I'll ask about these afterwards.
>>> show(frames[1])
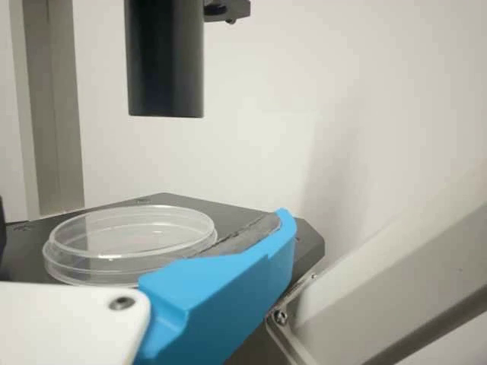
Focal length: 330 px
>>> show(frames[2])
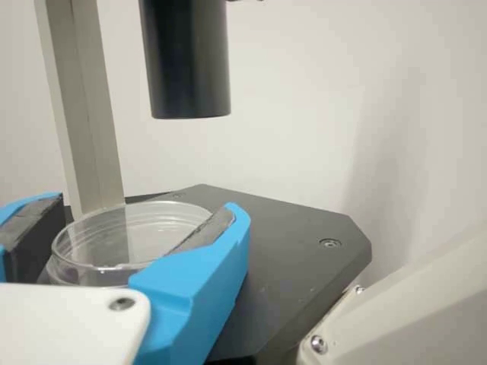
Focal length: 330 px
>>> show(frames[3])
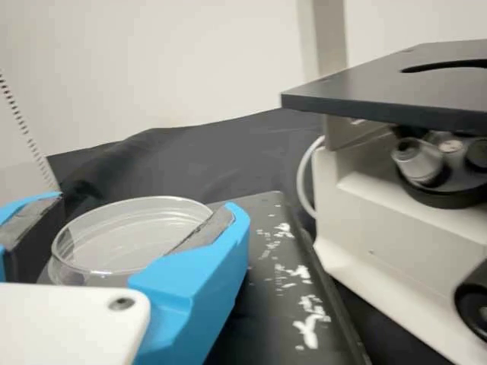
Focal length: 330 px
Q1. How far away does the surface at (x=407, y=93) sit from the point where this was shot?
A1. 0.179 meters

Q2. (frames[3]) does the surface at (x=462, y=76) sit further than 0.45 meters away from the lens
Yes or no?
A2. no

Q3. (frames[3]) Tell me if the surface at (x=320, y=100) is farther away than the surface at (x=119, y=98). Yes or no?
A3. no

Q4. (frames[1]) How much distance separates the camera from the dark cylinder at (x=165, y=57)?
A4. 0.182 meters

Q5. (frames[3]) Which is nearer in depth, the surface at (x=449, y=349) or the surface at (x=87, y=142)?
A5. the surface at (x=449, y=349)

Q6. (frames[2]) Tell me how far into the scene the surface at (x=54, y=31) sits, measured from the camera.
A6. 0.237 meters

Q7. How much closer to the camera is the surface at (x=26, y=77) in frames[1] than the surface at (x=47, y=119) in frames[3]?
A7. 0.759 meters

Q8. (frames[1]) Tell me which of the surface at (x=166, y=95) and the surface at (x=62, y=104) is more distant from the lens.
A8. the surface at (x=62, y=104)

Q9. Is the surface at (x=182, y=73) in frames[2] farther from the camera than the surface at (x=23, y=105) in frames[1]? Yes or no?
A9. no

